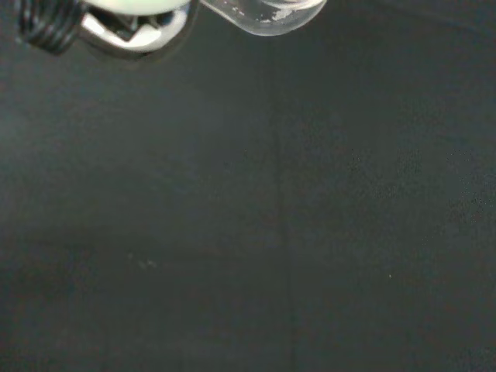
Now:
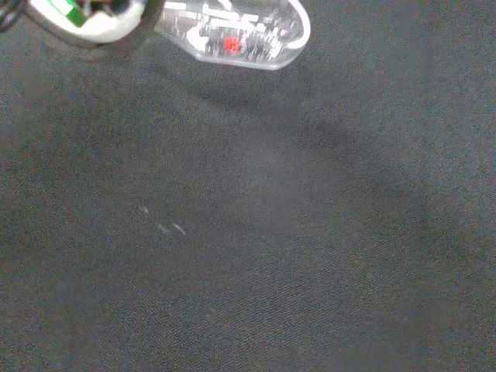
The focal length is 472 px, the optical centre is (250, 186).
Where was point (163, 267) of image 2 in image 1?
[148, 283]
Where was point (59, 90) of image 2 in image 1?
[60, 183]
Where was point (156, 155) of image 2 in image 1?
[130, 216]
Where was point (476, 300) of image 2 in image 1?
[322, 274]
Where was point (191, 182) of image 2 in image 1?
[154, 230]
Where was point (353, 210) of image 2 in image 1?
[251, 233]
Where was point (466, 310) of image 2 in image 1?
[317, 280]
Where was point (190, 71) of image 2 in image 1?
[140, 160]
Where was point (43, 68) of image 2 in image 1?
[47, 170]
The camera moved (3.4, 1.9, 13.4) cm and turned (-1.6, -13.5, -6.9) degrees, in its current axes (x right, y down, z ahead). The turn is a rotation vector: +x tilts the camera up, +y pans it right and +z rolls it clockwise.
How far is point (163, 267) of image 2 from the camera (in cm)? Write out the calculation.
Same point in image 1: (148, 283)
Lens distortion: small
Corrected for the turn = (148, 283) rotated by (1.6, 13.5, 6.9) degrees = (251, 261)
Shift in x = 251 − 163 = 88 px
Pixels from centre = 251 − 250 = 1 px
Depth = (focal length × move right − pixels from centre × move ahead) ÷ shift = (472 × 3.4 − 1 × 13.4) ÷ 88 = (1604.8 − 13.4) ÷ 88 = 1591.4 ÷ 88 = 18.1 cm
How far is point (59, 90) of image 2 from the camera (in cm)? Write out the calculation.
Same point in image 1: (60, 183)
Lens distortion: small
Corrected for the turn = (60, 183) rotated by (1.6, 13.5, 6.9) degrees = (182, 155)
Shift in x = 182 − 59 = 123 px
Pixels from centre = 182 − 250 = -68 px
Depth = (focal length × move right − pixels from centre × move ahead) ÷ shift = (472 × 3.4 − (-68) × 13.4) ÷ 123 = (1604.8 − (-911.2)) ÷ 123 = 2516 ÷ 123 = 20.5 cm
